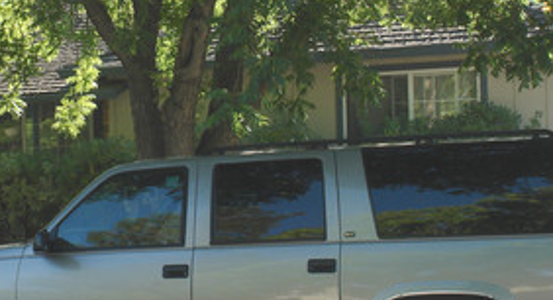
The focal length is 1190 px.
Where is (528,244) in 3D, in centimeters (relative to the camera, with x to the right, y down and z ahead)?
(149, 56, 719)

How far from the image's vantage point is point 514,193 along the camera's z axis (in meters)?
7.38

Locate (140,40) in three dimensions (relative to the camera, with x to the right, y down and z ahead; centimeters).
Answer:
(-121, -98, 1049)

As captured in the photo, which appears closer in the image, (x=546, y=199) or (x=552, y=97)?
(x=546, y=199)

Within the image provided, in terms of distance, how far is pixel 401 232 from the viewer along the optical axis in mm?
7447

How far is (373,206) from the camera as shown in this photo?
24.8 feet

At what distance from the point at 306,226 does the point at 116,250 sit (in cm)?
131

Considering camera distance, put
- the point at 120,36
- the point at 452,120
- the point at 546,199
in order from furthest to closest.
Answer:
the point at 452,120 > the point at 120,36 > the point at 546,199

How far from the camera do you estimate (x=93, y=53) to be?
13.5 m

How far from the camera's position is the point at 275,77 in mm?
8513

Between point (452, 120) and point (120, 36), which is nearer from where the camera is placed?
point (120, 36)

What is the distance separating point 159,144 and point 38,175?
6583mm

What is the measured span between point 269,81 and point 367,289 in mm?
1958

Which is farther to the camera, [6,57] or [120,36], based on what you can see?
[6,57]

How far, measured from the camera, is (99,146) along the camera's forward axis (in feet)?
52.1

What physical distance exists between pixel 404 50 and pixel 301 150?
8577 mm

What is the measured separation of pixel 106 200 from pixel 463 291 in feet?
8.20

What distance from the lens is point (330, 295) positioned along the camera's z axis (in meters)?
7.44

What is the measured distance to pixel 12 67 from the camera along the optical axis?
13.5 meters

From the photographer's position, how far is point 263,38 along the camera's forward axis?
917cm

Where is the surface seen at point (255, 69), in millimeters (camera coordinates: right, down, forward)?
(-152, -589, 8699)

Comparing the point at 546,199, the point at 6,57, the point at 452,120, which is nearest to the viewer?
the point at 546,199

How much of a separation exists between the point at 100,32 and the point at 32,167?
682cm
